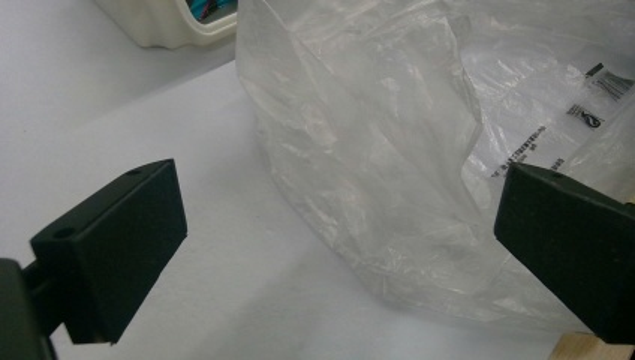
- Is it the surface at (274, 50) or the bag at (375, 150) that's closer to the camera?
- The surface at (274, 50).
- Give the depth of the surface at (125, 222) relative to the camera. Use centimetres.
- Roughly 6.7 cm.
- Which is farther from the spot the photo was taken from, the surface at (581, 258) or the surface at (515, 39)?
- The surface at (515, 39).
- Can you tell how far the surface at (352, 210) is from the camera (centimetres)?
- Roughly 16.7 cm.
- Need the camera-distance difference: the surface at (589, 99) minus the surface at (237, 131). Use centimetres.
- Roughly 3.0 cm.
- How long would a straight line from the bag at (375, 150) to the surface at (515, 39) be (centimetres)?
- Roughly 18.9 cm.
